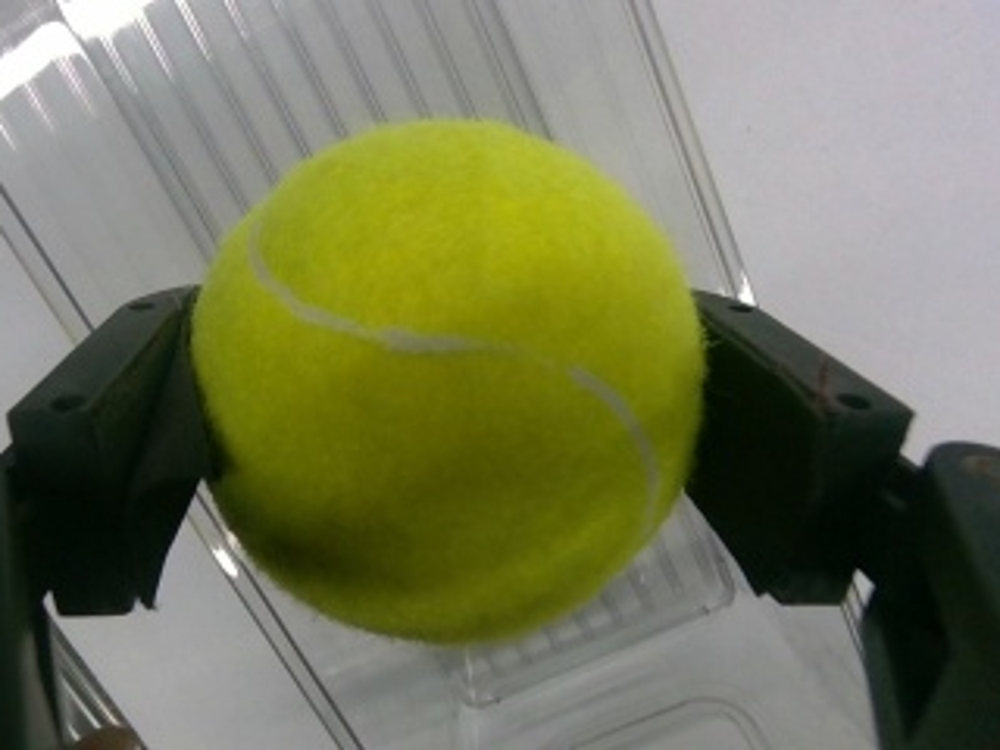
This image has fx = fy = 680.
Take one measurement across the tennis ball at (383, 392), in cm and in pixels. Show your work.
Actual size: about 5.7 cm
Opposite edges: (213, 421), (700, 340)
Apparent size = sqrt((700 - 213)^2 + (421 - 340)^2) = 494 px
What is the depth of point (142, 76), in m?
0.16
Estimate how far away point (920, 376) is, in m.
0.19
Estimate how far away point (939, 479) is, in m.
0.07
